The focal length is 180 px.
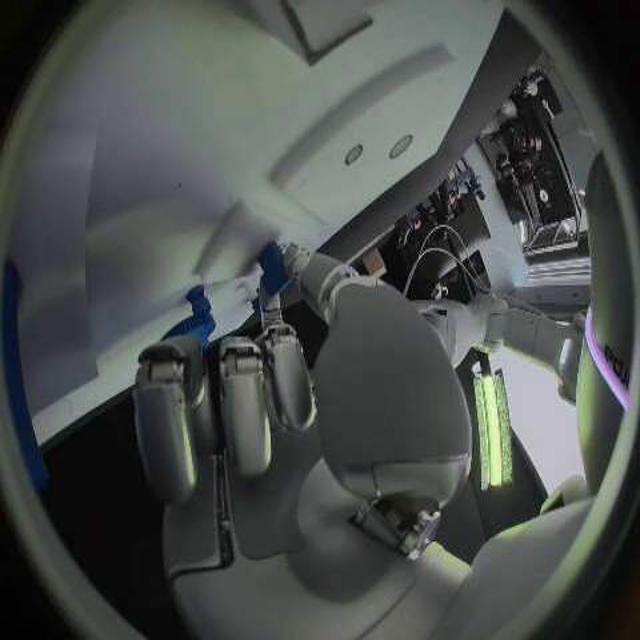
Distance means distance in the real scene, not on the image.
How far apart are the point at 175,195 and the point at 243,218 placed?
1.66 inches

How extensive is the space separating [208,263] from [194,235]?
2.9 centimetres

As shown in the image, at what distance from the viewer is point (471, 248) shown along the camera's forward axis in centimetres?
102.3

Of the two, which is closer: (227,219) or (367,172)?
(227,219)

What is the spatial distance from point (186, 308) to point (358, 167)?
0.155 meters

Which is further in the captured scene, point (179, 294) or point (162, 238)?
point (179, 294)

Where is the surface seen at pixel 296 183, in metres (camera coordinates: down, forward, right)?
(-0.060, 0.088, -0.010)

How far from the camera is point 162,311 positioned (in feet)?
0.326

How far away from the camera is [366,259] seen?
6.540 ft

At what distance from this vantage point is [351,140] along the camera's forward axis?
0.077 metres

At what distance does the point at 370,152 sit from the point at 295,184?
54 millimetres

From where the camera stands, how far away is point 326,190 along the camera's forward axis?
10.8 cm

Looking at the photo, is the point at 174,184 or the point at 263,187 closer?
the point at 174,184

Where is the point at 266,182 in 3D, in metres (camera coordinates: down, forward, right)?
(-0.053, 0.075, -0.024)

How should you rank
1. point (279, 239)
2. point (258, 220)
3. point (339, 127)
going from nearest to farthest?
1. point (339, 127)
2. point (258, 220)
3. point (279, 239)

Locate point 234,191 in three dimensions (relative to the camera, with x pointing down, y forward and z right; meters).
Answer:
(-0.046, 0.068, -0.036)

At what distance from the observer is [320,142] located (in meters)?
0.070

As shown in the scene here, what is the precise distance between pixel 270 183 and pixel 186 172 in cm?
4.2

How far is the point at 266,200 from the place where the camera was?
3.45 inches

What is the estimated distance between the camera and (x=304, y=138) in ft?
0.210

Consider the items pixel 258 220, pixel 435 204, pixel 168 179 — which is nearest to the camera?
pixel 168 179

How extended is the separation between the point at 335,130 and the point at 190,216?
0.073 meters

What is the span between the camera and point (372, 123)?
0.231ft
